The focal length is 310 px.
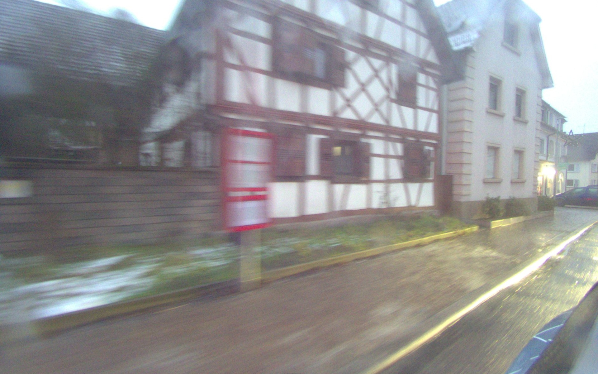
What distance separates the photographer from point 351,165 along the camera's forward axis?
822 centimetres

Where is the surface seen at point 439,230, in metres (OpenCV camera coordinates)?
(3.72, 1.18, 7.99)

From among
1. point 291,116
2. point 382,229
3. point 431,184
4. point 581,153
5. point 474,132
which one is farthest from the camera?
point 581,153

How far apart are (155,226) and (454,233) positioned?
24.2 ft

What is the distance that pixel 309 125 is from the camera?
7.49 metres

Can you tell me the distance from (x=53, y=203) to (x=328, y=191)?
547 cm

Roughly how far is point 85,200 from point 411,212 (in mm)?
7508

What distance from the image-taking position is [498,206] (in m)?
11.5

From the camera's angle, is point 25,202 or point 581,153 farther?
point 581,153

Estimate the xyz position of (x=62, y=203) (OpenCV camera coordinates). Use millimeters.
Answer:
(-3667, 306, 4872)

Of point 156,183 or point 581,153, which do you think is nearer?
point 156,183

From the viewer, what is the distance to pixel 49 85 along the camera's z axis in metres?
4.48

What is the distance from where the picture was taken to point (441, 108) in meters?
11.8

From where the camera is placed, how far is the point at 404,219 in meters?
8.20

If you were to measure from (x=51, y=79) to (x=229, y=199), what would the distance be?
3.36 meters

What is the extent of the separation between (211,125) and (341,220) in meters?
3.88

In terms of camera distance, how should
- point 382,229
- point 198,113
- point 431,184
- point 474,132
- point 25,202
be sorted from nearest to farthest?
point 25,202, point 198,113, point 382,229, point 431,184, point 474,132

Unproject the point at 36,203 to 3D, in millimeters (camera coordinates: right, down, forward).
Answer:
(-3933, 289, 4700)

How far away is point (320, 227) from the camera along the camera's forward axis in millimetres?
7393

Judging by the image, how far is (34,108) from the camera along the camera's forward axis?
465 cm

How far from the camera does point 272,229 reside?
6583 millimetres

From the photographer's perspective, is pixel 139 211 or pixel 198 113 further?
pixel 198 113

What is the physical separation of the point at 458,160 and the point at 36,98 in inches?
469
